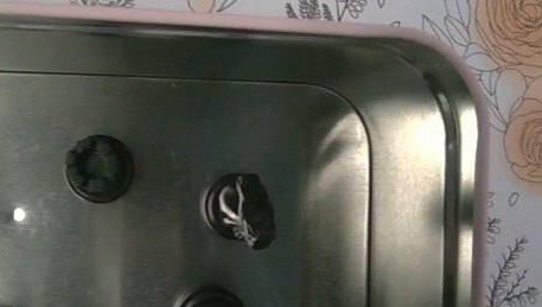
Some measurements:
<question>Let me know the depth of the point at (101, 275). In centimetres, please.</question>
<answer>about 13.0 centimetres</answer>
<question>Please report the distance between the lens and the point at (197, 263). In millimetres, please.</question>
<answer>about 137 millimetres</answer>
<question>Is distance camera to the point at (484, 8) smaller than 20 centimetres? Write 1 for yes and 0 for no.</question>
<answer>1</answer>
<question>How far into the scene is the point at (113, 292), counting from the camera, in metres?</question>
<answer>about 0.131 metres</answer>
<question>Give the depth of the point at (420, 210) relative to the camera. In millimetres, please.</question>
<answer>about 125 millimetres</answer>
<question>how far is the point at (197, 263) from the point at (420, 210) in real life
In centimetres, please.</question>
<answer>about 5.9 centimetres</answer>
